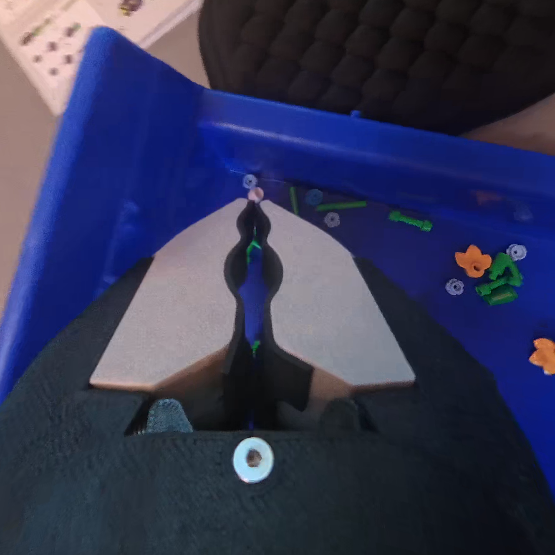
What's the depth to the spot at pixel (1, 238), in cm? 17.8 cm from the camera.
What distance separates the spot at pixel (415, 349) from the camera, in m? That's 0.074 m.
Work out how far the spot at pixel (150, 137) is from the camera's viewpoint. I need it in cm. It's about 9.8 cm away.
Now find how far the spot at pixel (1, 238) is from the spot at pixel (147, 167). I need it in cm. Best guess: 13.7 cm.
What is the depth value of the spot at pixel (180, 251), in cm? Close to 9.6 cm.
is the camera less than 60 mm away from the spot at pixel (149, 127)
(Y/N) N
